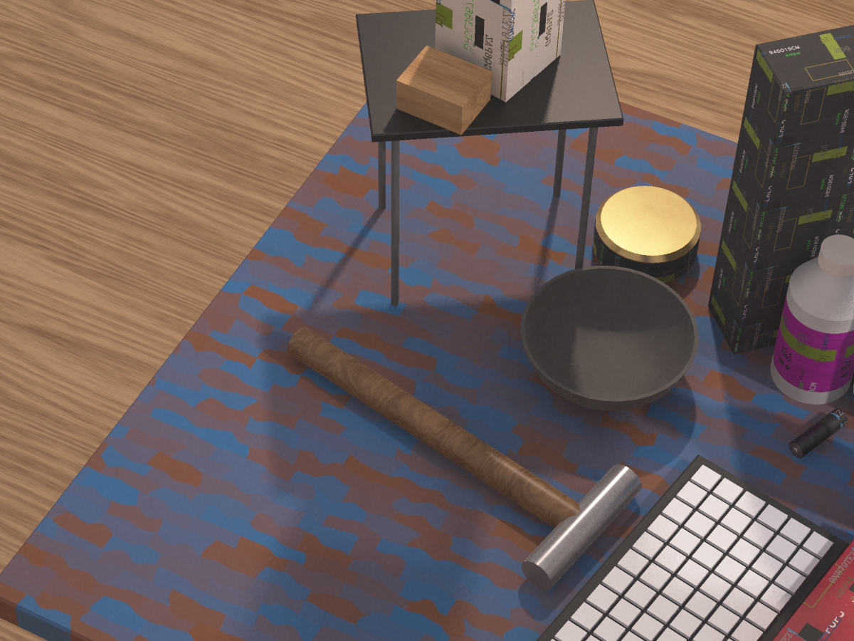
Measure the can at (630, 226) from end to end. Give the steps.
Real size ≈ 8.5 cm
Edges: (595, 216), (697, 245)
Size in pixels = √((697 − 595)² + (245 − 216)²) = 106 px
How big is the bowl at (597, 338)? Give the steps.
Real size ≈ 13.4 cm
Edges: (522, 338), (698, 338)
Size in pixels = 698 − 522 = 176 px
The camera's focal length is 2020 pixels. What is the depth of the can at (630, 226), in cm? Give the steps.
Distance from the camera = focal length × real size ÷ size in pixels = 2020 × 8.5 ÷ 106 = 162.0 cm
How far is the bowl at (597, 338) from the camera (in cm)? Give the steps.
Distance from the camera = focal length × real size ÷ size in pixels = 2020 × 13.4 ÷ 176 = 153.8 cm
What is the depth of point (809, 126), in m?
1.400
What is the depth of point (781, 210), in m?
1.461
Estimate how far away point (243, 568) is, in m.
1.442
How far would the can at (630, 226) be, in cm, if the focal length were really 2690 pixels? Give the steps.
Distance from the camera = focal length × real size ÷ size in pixels = 2690 × 8.5 ÷ 106 = 215.7 cm
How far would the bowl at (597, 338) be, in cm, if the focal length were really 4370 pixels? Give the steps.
Distance from the camera = focal length × real size ÷ size in pixels = 4370 × 13.4 ÷ 176 = 332.7 cm
